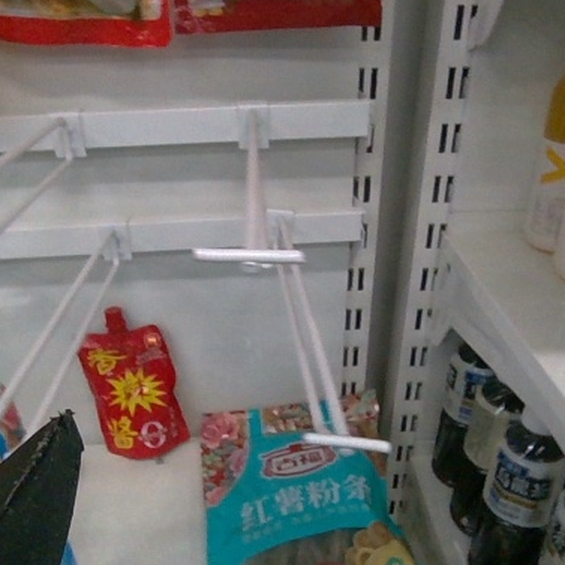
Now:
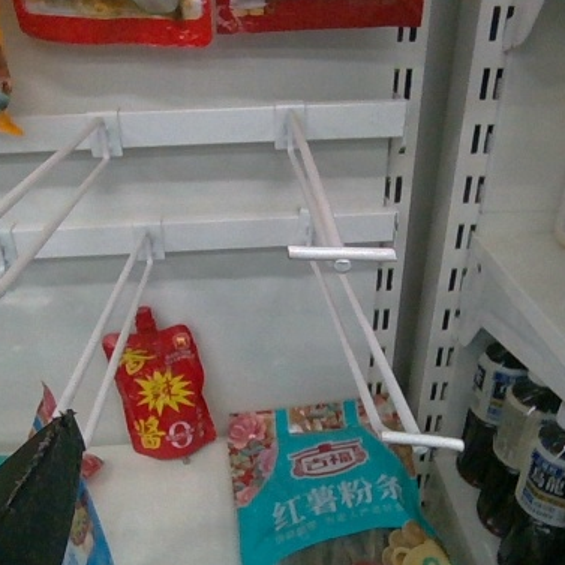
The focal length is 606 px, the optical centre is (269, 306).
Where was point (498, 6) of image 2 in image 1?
[462, 5]
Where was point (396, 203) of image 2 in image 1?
[365, 202]
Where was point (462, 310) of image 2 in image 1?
[434, 310]
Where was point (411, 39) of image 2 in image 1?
[375, 39]
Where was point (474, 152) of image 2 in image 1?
[442, 151]
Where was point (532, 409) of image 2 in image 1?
[500, 409]
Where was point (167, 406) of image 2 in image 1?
[139, 406]
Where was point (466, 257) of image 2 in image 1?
[437, 256]
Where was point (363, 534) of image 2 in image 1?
[328, 534]
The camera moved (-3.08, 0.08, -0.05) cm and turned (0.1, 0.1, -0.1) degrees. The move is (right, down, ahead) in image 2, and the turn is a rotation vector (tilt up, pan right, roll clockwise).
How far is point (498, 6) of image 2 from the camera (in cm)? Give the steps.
Same point in image 1: (462, 5)
Lens distortion: small
Without the rotation = (462, 5) rotated by (-0.1, -0.1, 0.1) degrees = (461, 7)
Shift in x = 461 - 498 = -37 px
Pixels from centre = 461 - 269 = 192 px
Depth = (focal length * move right - pixels from centre * move ahead) / shift = (606 * (-3.08) - 192 * (-0.05)) / (-37) = (-1866.48 - (-9.6)) / (-37) = -1856.88 / (-37) = 50.2 cm
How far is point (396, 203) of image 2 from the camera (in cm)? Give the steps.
Same point in image 1: (365, 202)
Lens distortion: small
Without the rotation = (365, 202) rotated by (-0.1, -0.1, 0.1) degrees = (364, 203)
Shift in x = 364 - 396 = -32 px
Pixels from centre = 364 - 269 = 95 px
Depth = (focal length * move right - pixels from centre * move ahead) / shift = (606 * (-3.08) - 95 * (-0.05)) / (-32) = (-1866.48 - (-4.75)) / (-32) = -1861.73 / (-32) = 58.2 cm
